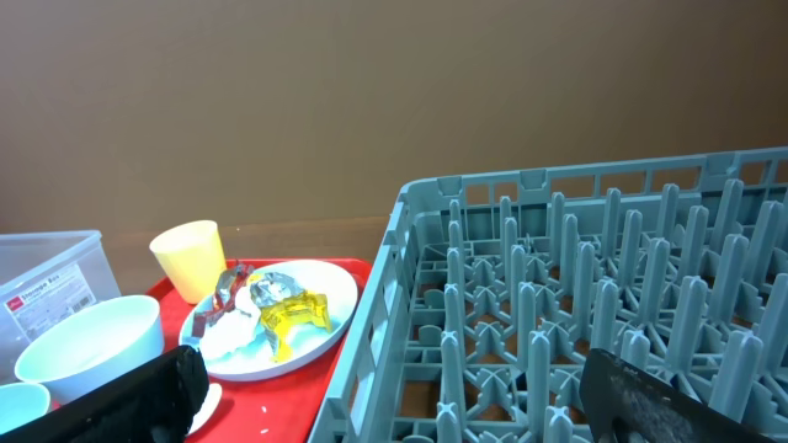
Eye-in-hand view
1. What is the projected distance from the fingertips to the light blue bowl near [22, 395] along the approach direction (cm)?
15 centimeters.
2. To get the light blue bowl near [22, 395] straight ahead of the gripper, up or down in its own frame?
Down.
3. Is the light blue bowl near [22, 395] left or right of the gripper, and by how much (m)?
Left 0.29 meters.
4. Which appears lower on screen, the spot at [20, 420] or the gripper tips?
The spot at [20, 420].
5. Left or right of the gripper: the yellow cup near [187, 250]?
Left.
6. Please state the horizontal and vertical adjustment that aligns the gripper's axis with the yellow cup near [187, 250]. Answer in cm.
Left 23 centimeters, down 14 centimeters.
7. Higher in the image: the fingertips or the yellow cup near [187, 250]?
The yellow cup near [187, 250].
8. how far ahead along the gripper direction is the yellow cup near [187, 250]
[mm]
314 millimeters.
